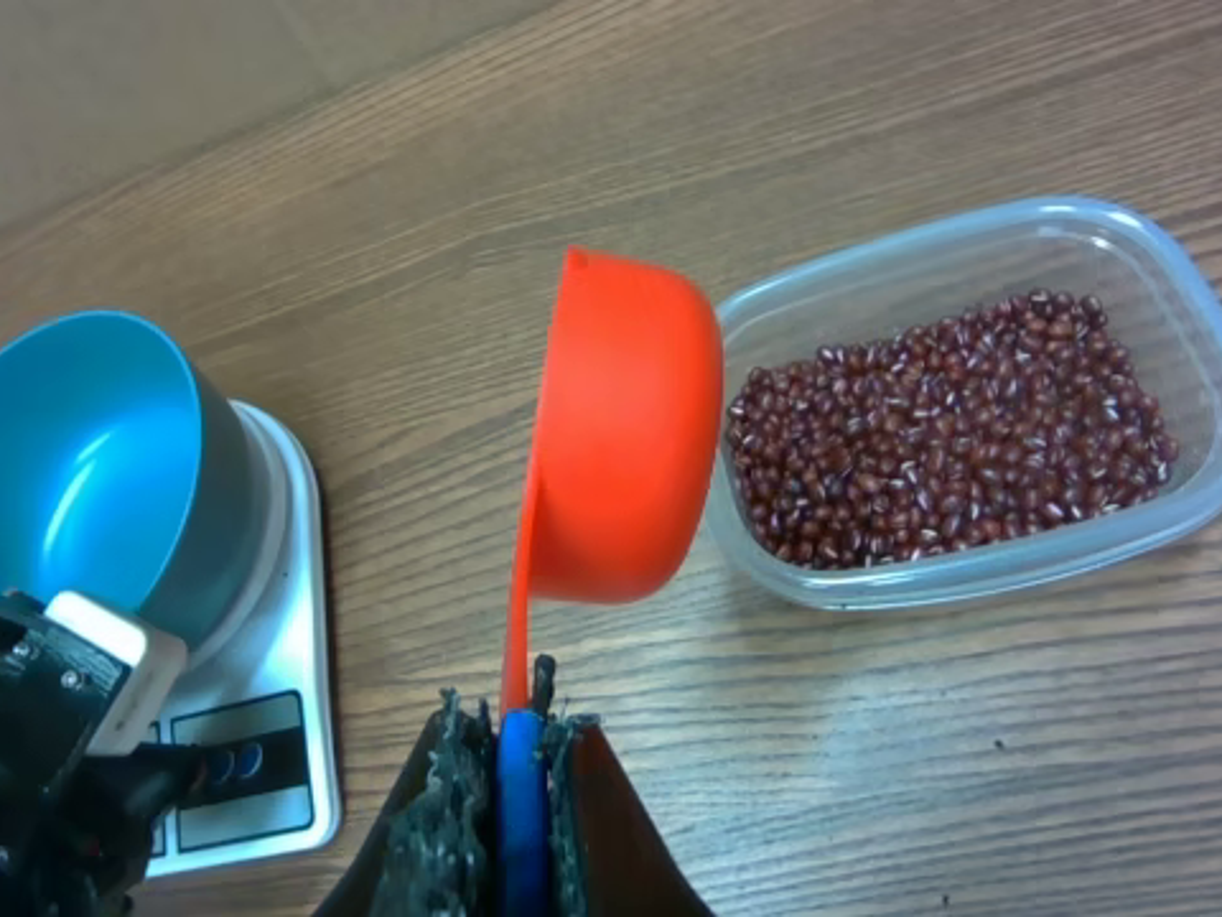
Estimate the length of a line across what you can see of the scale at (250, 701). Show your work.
Physical size ≈ 20.0 cm
Edges: (243, 860), (259, 412)
Size in the image = √((259 − 243)² + (860 − 412)²) = 448 px
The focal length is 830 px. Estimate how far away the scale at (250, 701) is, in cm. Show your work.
Depth = focal length × physical size / size in the image = 830 × 20.0 / 448 = 37.1 cm
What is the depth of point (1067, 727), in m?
0.274
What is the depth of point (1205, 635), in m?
0.271
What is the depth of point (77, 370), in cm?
38.0
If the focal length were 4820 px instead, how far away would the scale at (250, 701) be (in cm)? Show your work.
Depth = focal length × physical size / size in the image = 4820 × 20.0 / 448 = 215.2 cm
